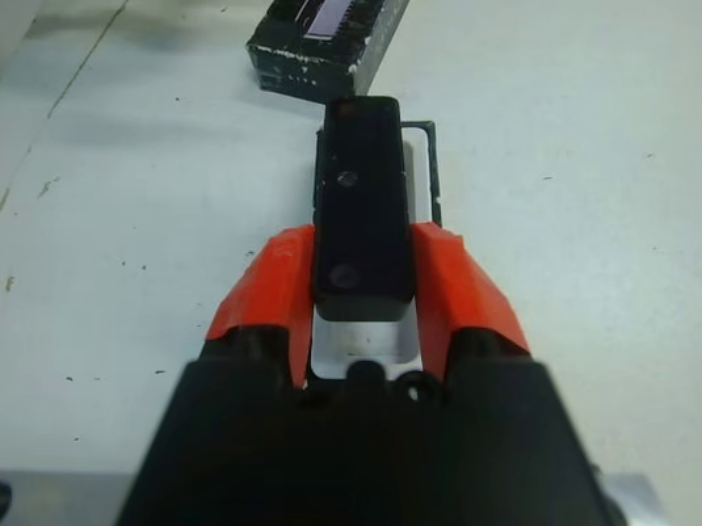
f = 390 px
Prompt: What's the distance to the spot at x=671, y=34 from the camera position, in cm?
Response: 18.6 cm

Prompt: Distance between the spot at x=50, y=106 and the spot at x=356, y=214 please
[cm]
Response: 20.0 cm

Prompt: Camera distance of the spot at x=692, y=503, in cm?
Response: 12.2 cm

